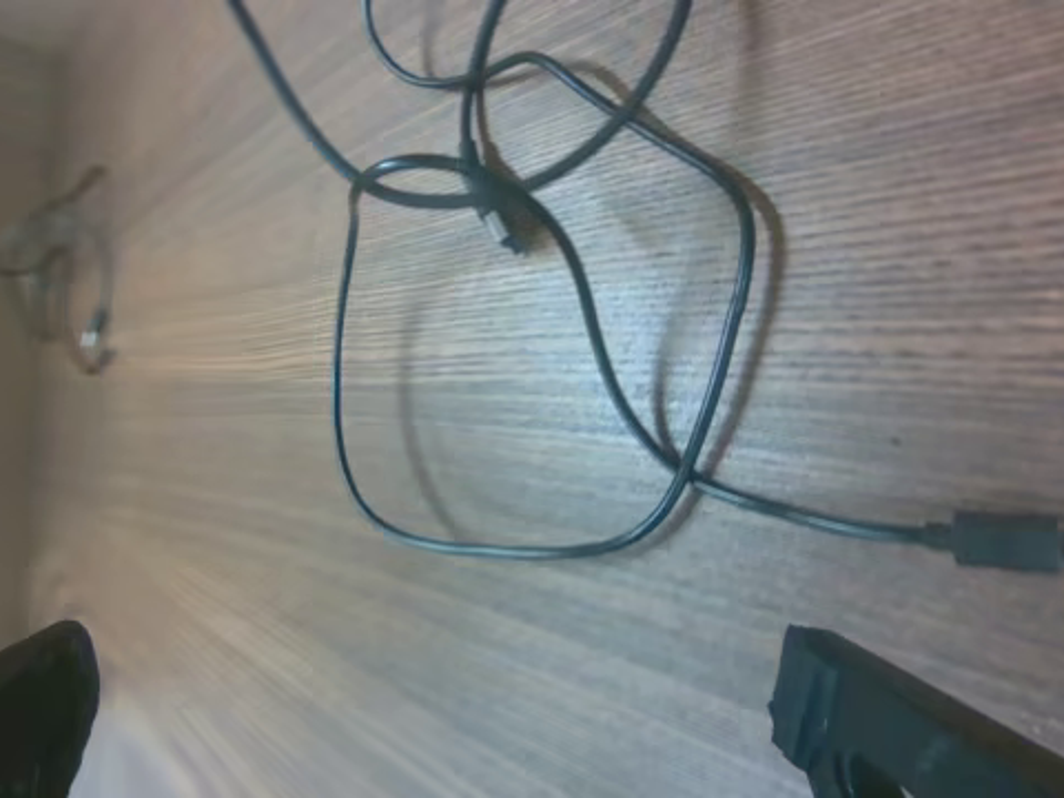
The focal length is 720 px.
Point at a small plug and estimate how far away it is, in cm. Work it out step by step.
Pixel: (1009, 541)
Edges: (1019, 570), (1022, 515)
Size in pixels = sqrt((1022 - 1019)^2 + (570 - 515)^2) = 55 px
Real size ≈ 1.1 cm
Distance from the camera = focal length * real size / size in pixels = 720 * 1.1 / 55 = 14.4 cm
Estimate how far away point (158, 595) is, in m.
0.490
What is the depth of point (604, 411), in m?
0.216
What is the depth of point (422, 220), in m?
0.287
